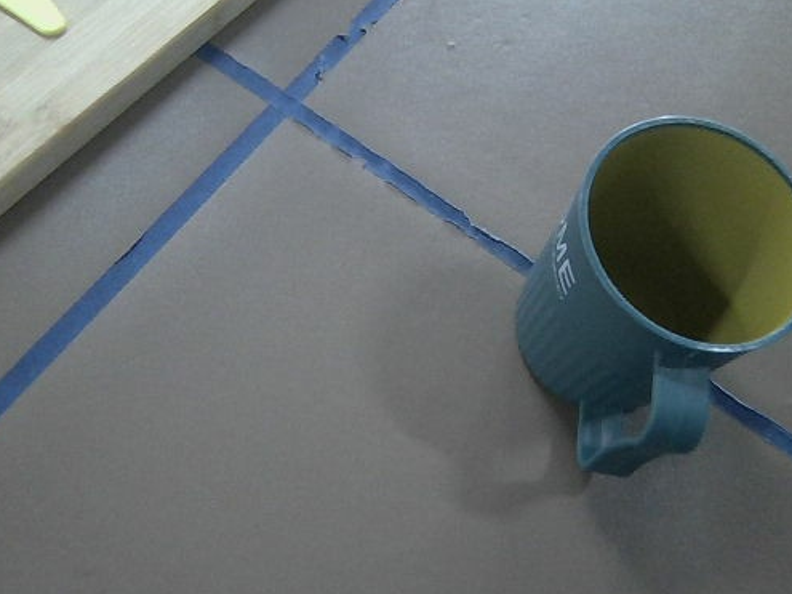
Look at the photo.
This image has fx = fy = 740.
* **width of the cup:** 6.8 cm
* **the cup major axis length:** 11.5 cm
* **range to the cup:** 31.2 cm
